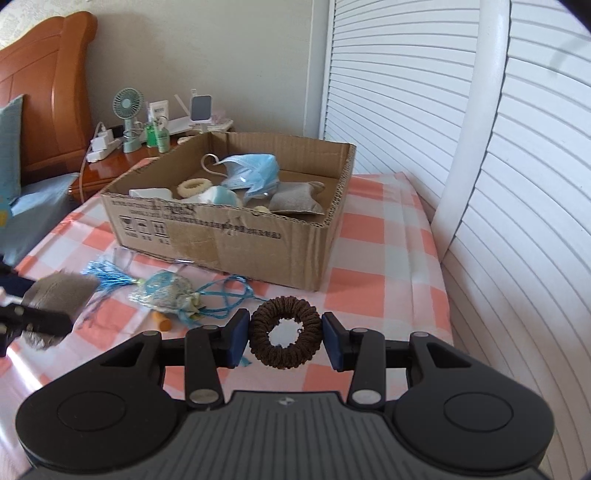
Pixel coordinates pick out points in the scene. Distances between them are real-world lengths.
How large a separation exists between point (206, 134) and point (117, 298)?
31.6cm

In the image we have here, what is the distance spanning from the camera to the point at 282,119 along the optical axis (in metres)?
0.977

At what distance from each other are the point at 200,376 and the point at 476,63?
0.390m

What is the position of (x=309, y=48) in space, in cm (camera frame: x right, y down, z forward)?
(8.4, -74.7, 80.0)

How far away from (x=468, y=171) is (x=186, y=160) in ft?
1.341

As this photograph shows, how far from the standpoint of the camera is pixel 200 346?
0.082 m

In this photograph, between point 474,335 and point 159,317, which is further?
point 474,335

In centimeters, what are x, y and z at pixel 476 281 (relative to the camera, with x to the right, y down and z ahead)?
(24.1, 3.6, 28.6)

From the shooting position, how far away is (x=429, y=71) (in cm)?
34.8

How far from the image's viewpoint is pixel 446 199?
331 mm

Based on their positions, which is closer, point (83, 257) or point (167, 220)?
point (167, 220)

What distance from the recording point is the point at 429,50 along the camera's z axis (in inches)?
12.80

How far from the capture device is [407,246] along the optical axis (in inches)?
12.43

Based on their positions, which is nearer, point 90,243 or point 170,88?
point 90,243

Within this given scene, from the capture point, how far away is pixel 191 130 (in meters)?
0.804

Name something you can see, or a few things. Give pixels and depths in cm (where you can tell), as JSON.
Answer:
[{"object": "grey pouch", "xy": [295, 201], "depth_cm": 31.3}, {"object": "bed headboard", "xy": [48, 92]}, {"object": "box", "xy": [229, 236], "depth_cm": 23.6}, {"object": "blue face mask", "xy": [255, 173]}, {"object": "cream scrunchie", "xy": [194, 186], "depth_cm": 36.7}, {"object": "small fan", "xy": [127, 107], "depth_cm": 66.9}]

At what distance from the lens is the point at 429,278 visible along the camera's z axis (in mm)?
274

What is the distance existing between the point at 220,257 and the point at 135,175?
0.171 metres
